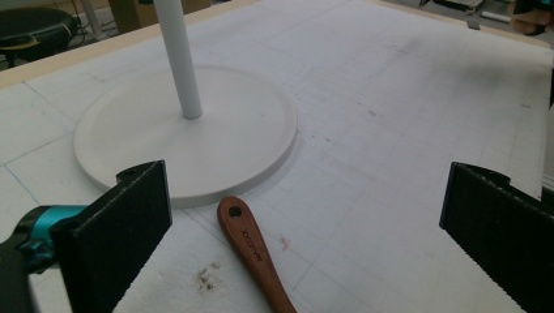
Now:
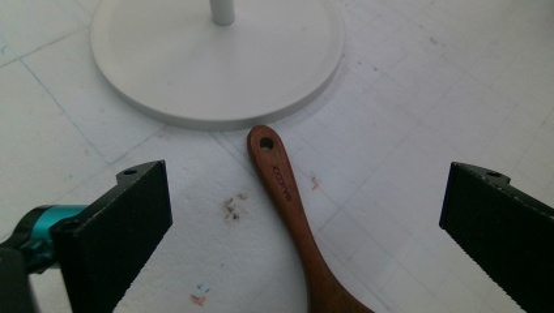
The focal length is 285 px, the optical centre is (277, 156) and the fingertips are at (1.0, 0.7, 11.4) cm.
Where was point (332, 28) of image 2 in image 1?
[286, 111]
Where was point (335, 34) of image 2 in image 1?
[288, 116]
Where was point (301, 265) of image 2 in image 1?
out of view
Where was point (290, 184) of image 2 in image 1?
[260, 246]
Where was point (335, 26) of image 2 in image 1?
[288, 110]
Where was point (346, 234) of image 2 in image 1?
[320, 289]
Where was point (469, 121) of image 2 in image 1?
[415, 172]
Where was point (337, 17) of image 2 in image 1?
[289, 103]
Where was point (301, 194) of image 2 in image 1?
[271, 255]
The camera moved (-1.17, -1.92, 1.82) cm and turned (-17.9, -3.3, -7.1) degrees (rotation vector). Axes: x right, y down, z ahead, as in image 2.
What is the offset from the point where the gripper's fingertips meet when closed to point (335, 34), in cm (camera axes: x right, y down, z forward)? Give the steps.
Same point in image 1: (288, 116)
Lens distortion: small
With the camera's turn undone = (288, 116) rotated by (17.9, 3.3, 7.1) degrees = (318, 20)
Disparity in x = 318 − 335 = -17 px
Pixels from centre = 318 − 277 = 41 px
Depth = (focal length × move right − pixels from centre × move ahead) / disparity = (285 × (-1.17) − 41 × 1.82) / (-17) = (-333.45 − 74.62) / (-17) = -408.07 / (-17) = 24.0 cm
Right of the camera = (x − centre x) × depth / focal length = (335 − 277) × 24.0 / 285 = 4.9 cm
Down from the camera = (y − centre y) × depth / focal length = (34 − 156) × 24.0 / 285 = -10.3 cm
From the fingertips = (right, down, depth) − fingertips = (4.9, -10.3, 24.0) − (1.0, 0.7, 11.4) = (3.9, -11.0, 12.6) cm
Would closing now pinch that exact spot? no
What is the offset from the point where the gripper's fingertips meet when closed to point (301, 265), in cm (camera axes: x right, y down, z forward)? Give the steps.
Same point in image 1: out of view, so can't triangulate
Depth by eye ≈ 16.3 cm
Right of the camera = (x − centre x) × depth / focal length = (301 − 277) × 16.3 / 285 = 1.4 cm
Down from the camera = (y − centre y) × depth / focal length = (265 − 156) × 16.3 / 285 = 6.2 cm
From the fingertips = (right, down, depth) − fingertips = (1.4, 6.2, 16.3) − (1.0, 0.7, 11.4) = (0.4, 5.5, 4.9) cm
Would closing now pinch that exact spot? no
